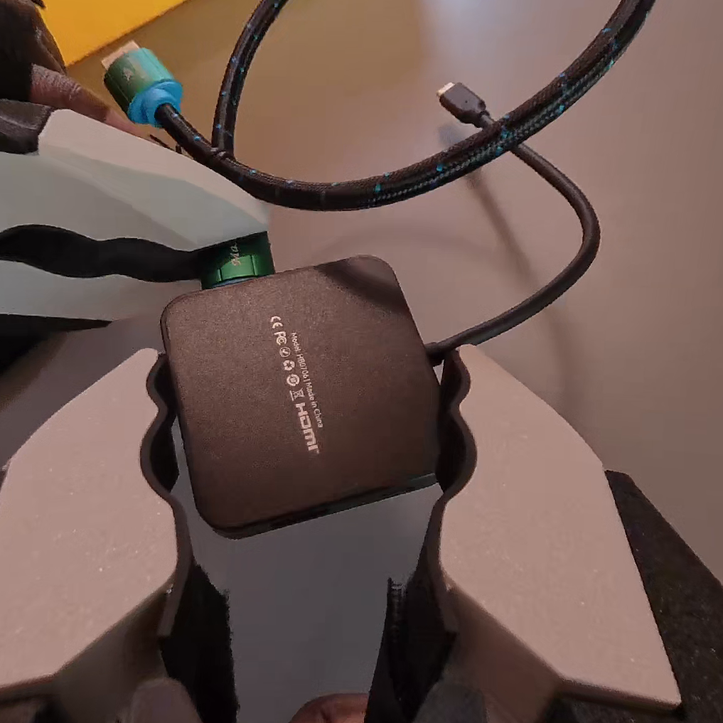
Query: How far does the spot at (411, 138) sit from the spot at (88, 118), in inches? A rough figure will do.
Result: Straight line: 6 in.
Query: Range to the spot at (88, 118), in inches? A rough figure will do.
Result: 5 in, roughly.
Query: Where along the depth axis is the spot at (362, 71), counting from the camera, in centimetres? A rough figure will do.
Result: Depth: 29 cm.
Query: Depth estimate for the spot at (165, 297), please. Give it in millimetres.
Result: Approximately 161 mm.
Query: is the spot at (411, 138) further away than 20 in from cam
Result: No.
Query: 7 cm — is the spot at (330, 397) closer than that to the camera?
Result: No.
